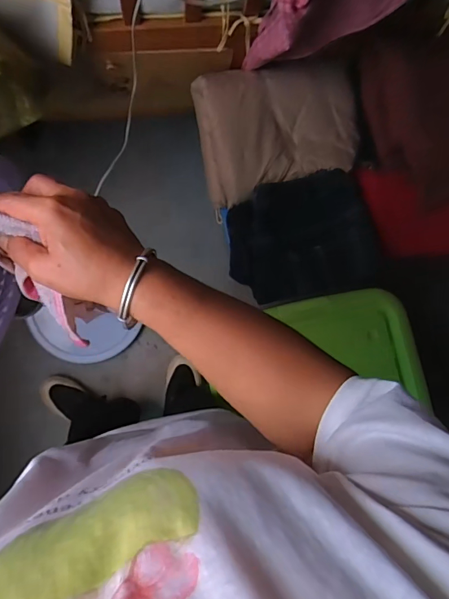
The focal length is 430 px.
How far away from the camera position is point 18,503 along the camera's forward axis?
316 millimetres

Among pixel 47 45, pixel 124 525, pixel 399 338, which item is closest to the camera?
pixel 124 525

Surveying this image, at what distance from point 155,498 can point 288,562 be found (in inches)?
3.05

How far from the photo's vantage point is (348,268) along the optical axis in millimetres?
921

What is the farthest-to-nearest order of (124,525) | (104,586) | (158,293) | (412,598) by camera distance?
(158,293)
(124,525)
(104,586)
(412,598)

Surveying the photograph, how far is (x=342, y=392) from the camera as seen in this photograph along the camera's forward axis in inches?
12.20

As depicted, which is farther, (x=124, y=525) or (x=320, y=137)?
(x=320, y=137)

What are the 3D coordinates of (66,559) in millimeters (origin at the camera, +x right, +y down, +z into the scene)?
(-76, 125, 208)

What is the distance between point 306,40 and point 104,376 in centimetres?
97.0

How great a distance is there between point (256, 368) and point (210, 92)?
73.0cm

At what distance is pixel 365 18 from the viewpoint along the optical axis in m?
0.680

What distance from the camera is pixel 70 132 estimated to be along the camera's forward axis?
1328 millimetres

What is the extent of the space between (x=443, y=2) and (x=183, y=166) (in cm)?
70.4

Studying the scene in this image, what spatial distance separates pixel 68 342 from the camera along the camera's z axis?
122.4cm

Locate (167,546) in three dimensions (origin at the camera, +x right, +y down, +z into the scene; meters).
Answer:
(-0.026, 0.114, 0.199)

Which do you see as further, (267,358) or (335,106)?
(335,106)

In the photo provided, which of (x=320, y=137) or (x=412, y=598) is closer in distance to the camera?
(x=412, y=598)

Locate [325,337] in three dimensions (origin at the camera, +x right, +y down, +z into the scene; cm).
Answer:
(22.3, 8.3, 95.7)

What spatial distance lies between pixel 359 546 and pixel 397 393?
127mm

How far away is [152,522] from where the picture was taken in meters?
0.214

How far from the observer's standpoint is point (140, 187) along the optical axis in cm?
129.9

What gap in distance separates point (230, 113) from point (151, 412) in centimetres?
86.4

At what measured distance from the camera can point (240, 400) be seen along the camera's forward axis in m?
0.329
